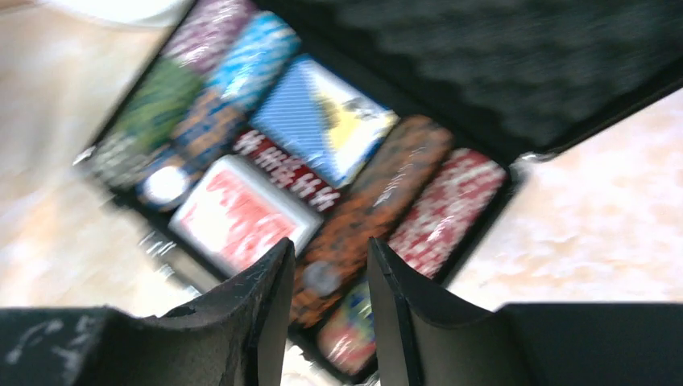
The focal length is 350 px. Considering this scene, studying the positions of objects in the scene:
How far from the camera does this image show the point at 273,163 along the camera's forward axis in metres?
0.28

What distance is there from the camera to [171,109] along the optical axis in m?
0.28

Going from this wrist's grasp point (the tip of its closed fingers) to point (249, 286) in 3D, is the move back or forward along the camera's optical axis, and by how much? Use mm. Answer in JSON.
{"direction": "back", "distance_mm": 59}

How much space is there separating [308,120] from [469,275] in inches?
7.02

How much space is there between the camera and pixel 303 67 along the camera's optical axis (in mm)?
277

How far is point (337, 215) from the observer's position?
0.832 ft

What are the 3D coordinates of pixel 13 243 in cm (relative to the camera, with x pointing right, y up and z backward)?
(-31.6, -4.6, -33.1)

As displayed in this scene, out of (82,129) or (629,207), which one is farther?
(82,129)

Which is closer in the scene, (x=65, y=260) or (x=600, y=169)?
(x=600, y=169)

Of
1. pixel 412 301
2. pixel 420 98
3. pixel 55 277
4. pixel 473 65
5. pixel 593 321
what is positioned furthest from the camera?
pixel 55 277

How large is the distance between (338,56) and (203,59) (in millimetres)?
107

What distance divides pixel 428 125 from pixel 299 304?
15.7 centimetres

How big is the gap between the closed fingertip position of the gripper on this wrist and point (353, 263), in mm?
102

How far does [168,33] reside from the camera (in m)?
0.28

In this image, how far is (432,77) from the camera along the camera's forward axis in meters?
0.24

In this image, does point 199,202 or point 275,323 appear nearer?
point 275,323

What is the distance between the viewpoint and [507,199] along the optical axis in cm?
24.3

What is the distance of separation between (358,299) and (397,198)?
76mm

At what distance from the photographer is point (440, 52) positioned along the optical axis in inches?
8.90

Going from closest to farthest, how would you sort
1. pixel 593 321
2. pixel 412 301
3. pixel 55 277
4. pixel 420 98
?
pixel 593 321, pixel 412 301, pixel 420 98, pixel 55 277

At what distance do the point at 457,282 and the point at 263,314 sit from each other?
0.23 metres

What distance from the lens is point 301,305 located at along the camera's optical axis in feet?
0.82

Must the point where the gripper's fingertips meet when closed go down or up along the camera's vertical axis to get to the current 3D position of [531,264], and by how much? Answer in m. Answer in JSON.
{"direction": "down", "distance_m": 0.034}

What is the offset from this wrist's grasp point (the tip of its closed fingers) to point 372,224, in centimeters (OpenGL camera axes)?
(2.5, 0.0, -9.6)

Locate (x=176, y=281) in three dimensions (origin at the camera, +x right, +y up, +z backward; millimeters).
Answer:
(-147, -77, -308)

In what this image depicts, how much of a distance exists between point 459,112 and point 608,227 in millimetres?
151

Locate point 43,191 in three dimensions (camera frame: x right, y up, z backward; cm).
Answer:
(-28.8, 0.3, -33.1)
